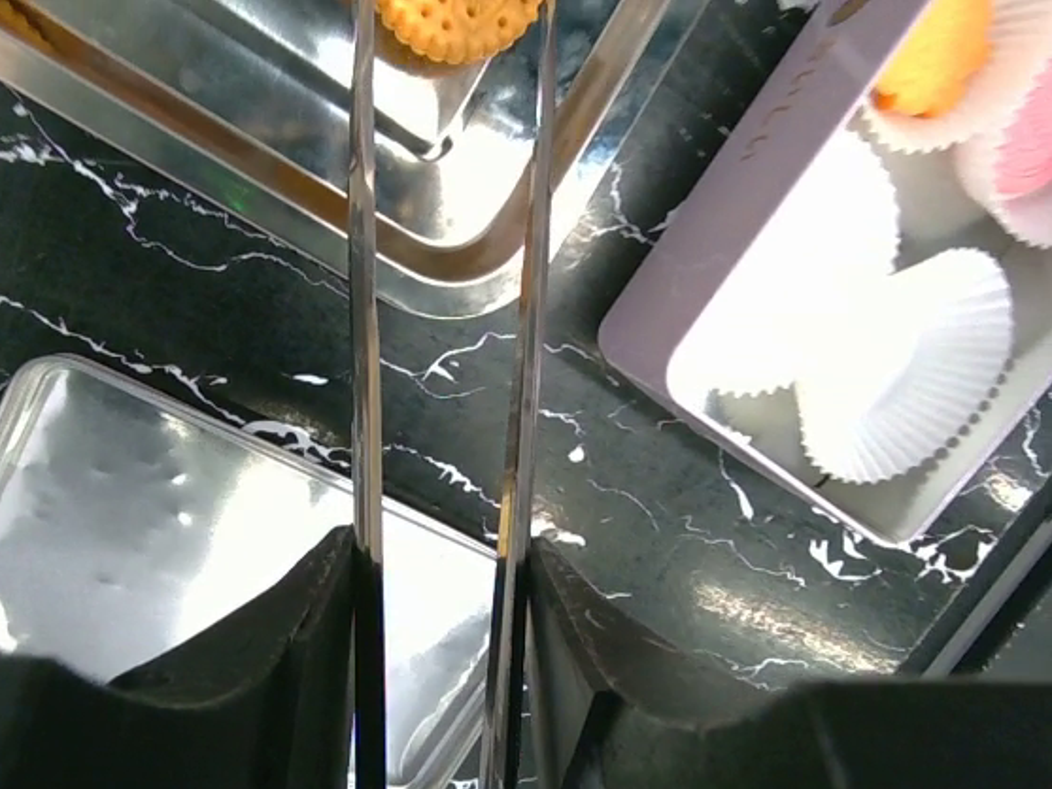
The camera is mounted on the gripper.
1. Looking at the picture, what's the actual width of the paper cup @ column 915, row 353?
3.3 in
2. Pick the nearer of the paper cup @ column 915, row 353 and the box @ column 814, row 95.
the box
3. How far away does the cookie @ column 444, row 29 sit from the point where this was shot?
7.2 in
